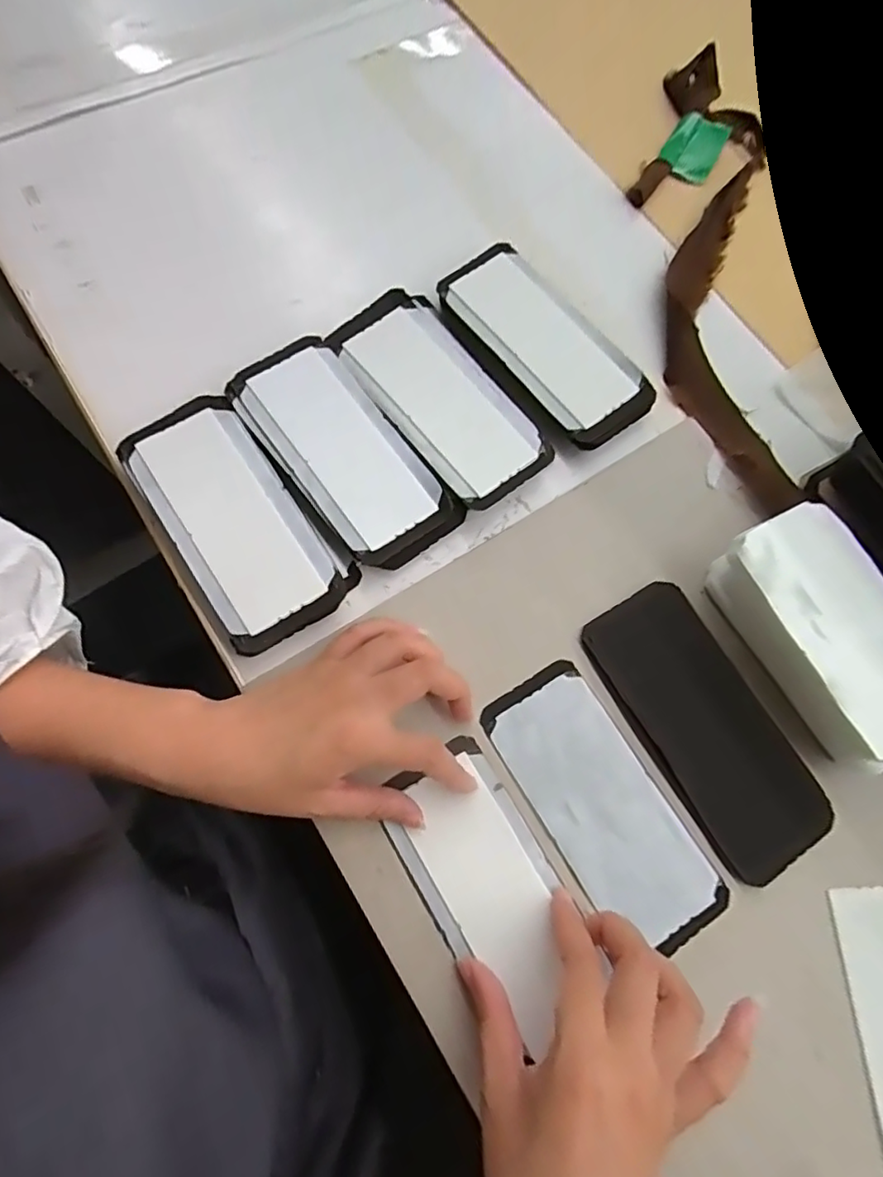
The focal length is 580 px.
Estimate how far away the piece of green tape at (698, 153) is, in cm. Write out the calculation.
Edges: (711, 119), (675, 178)
Real size ≈ 5.8 cm
Apparent size = √((711 - 675)² + (178 - 119)²) = 69 px
Distance = focal length · real size / apparent size = 580 · 5.8 / 69 = 48.8 cm
